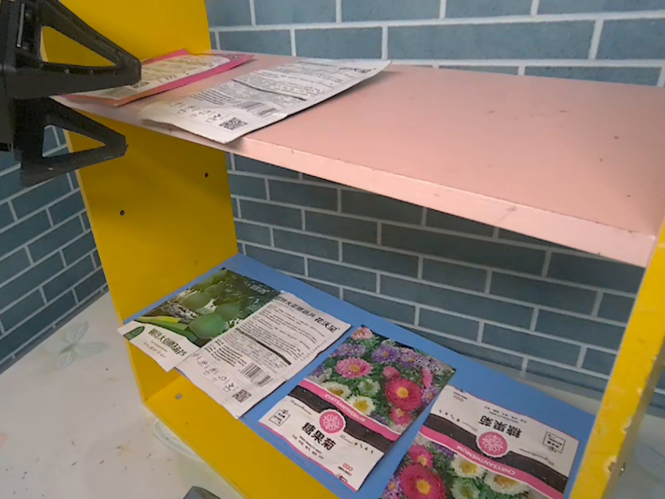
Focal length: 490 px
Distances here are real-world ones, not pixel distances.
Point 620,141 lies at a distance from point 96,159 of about 0.338 m.
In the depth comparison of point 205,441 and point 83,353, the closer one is point 205,441.
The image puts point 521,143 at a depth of 0.296 m.
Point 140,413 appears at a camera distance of 0.652 m.
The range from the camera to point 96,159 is 0.356 m.
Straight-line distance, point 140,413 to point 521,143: 0.581 m.
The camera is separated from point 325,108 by 0.365 m.
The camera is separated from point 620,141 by 0.294 m.
